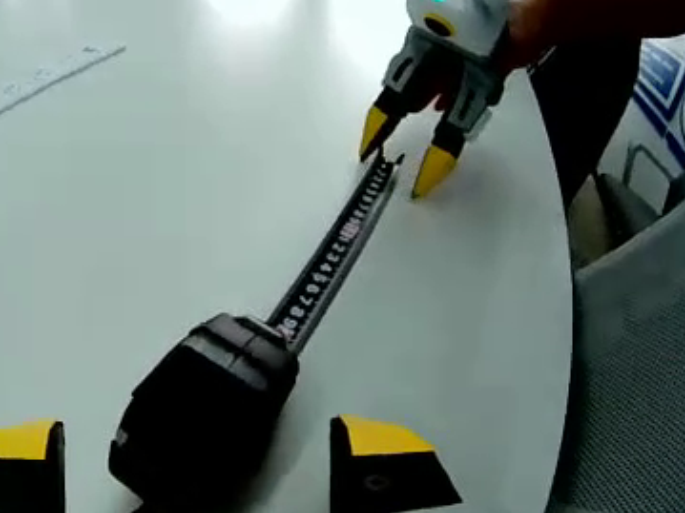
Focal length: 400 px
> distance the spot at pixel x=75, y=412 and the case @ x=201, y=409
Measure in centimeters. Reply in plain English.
approx 9.8 centimeters
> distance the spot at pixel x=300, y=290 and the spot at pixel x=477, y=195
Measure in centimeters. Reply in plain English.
approx 22.5 centimeters
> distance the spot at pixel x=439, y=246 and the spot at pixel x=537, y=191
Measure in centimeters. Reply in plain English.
approx 20.3 centimeters
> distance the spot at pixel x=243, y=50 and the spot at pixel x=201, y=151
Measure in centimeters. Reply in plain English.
approx 23.8 centimeters
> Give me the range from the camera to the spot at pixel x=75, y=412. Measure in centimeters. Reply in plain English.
The spot at pixel x=75, y=412 sits about 16.1 centimeters away.
